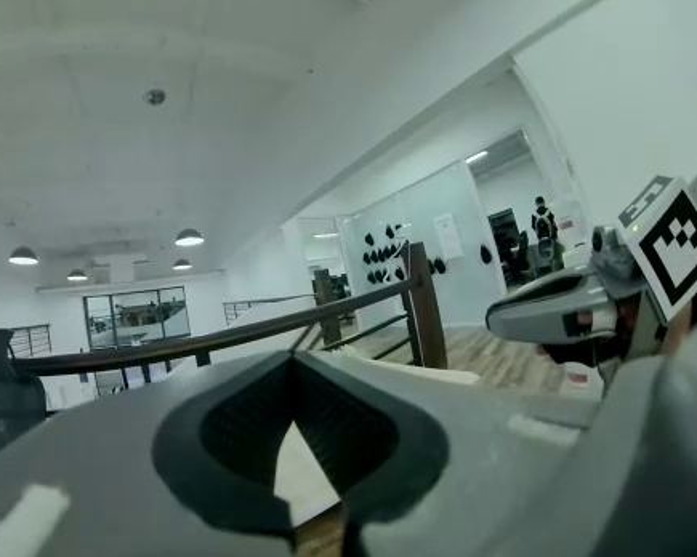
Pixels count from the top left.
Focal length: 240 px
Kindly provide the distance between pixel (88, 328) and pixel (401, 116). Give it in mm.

roughly 7675 mm

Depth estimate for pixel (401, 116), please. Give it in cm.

roughly 166.4 cm

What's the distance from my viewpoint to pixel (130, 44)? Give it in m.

roughly 0.981 m

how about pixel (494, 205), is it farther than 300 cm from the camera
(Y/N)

Y

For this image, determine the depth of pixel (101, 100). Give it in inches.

roughly 51.6 in

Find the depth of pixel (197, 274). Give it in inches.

roughly 226.5 in

